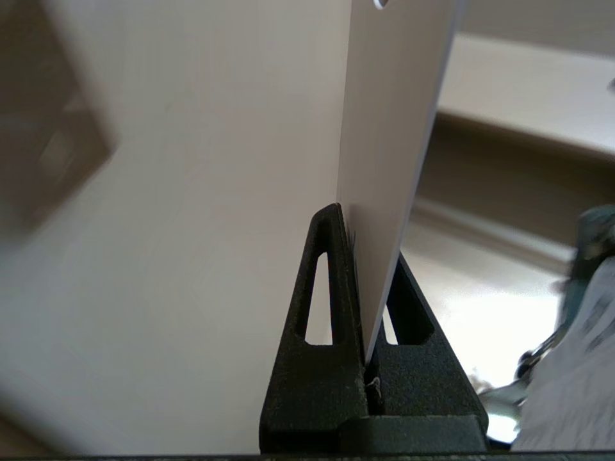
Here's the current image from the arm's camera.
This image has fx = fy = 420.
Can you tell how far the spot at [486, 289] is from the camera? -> The camera is separated from the spot at [486, 289] by 1.072 metres.
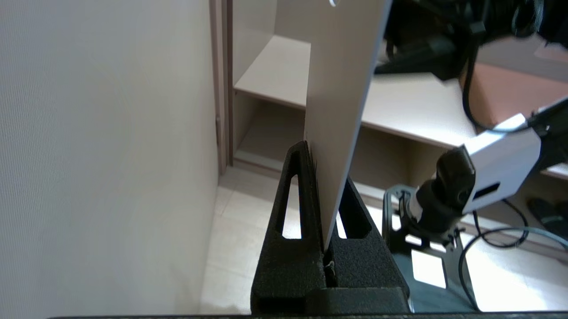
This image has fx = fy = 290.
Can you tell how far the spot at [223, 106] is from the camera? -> The camera is separated from the spot at [223, 106] by 0.968 metres.
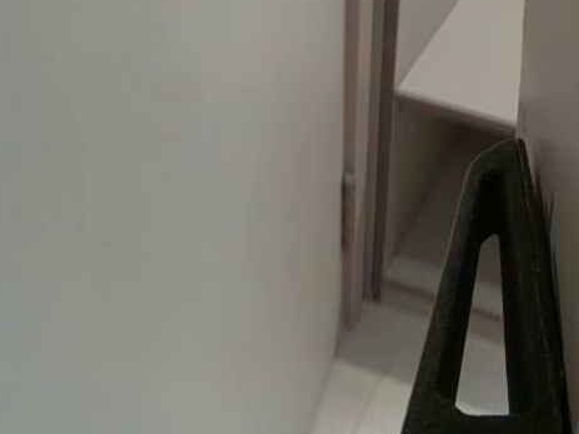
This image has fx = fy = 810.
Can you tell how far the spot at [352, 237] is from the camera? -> The camera is separated from the spot at [352, 237] by 1.052 metres.
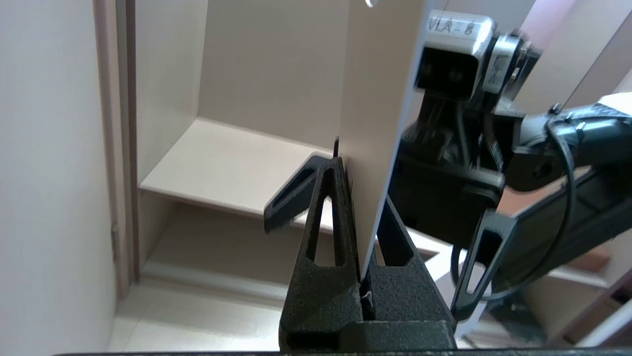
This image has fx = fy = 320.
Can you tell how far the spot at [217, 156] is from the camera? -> The camera is separated from the spot at [217, 156] by 1.007 metres.
